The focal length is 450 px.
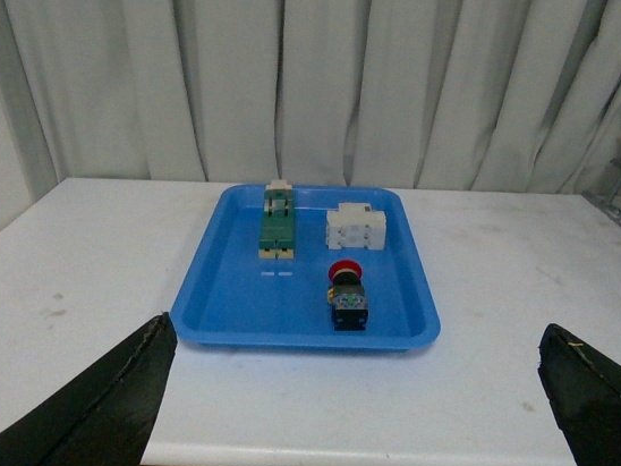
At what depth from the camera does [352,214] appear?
1.955 feet

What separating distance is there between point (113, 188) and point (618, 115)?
0.784 m

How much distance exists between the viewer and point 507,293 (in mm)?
530

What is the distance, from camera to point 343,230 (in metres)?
0.579

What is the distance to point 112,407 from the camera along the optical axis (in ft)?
0.248

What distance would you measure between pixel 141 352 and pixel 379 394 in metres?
0.355

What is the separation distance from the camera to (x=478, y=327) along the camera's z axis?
48.0 centimetres

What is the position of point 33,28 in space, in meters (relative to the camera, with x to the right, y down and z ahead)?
(-0.388, -0.286, 0.621)

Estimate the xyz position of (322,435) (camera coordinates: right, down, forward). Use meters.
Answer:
(0.010, 0.164, 0.367)

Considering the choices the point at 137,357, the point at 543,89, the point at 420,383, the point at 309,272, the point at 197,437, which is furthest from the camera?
the point at 543,89

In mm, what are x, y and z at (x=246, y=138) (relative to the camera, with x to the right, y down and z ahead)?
(-100, -146, 702)

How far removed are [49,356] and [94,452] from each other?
43.1cm

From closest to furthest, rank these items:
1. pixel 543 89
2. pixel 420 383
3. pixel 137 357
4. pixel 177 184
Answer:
pixel 137 357, pixel 420 383, pixel 543 89, pixel 177 184

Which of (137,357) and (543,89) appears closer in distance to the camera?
(137,357)

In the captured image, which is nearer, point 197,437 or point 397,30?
point 197,437

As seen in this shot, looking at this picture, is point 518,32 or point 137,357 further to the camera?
point 518,32

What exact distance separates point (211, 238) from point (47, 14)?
395mm

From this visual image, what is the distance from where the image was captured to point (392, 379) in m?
0.419

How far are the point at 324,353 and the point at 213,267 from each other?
6.99 inches

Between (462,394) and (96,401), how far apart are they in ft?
1.288

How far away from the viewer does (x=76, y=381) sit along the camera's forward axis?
7.6 centimetres

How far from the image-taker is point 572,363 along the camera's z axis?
3.46 inches

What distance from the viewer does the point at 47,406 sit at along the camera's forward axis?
0.232ft
